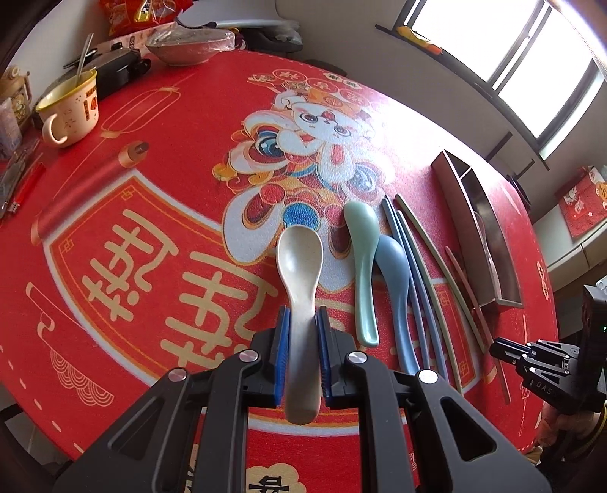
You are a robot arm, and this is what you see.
Along the viewing direction, how far away is the surface at (150,374)?
A. 11.8 cm
B. 22.5 cm
A
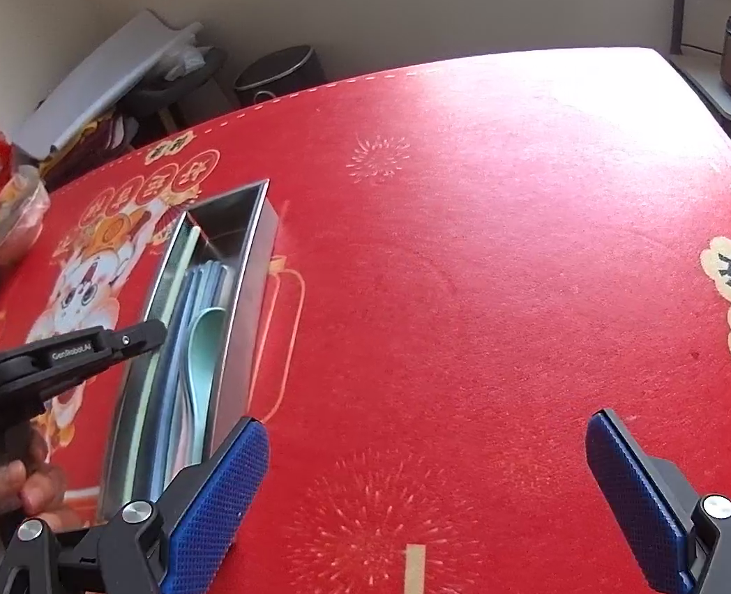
Along the viewing direction, how far away is the surface at (142,438)?
A. 93.6 cm
B. 40.3 cm
C. 26.5 cm
D. 61.4 cm
C
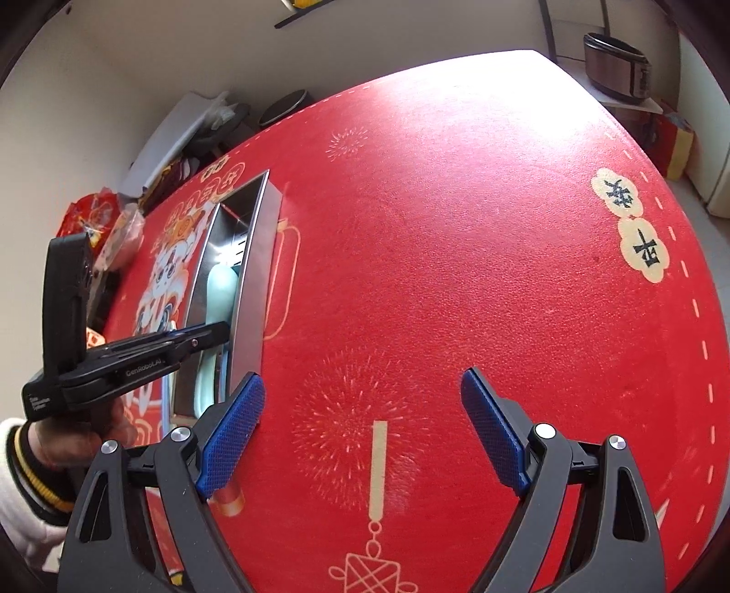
Along the viewing direction, how far away is the surface at (193,435)?
A. 3.8 cm
B. 6.8 cm
C. 2.1 cm
B
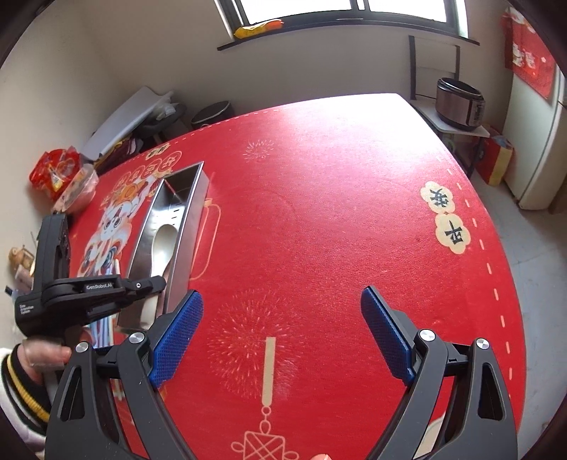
Along the viewing direction, how far away is the surface at (370,306)?
A. 4.7 cm
B. 20.5 cm
C. 2.3 cm
D. 9.8 cm
D
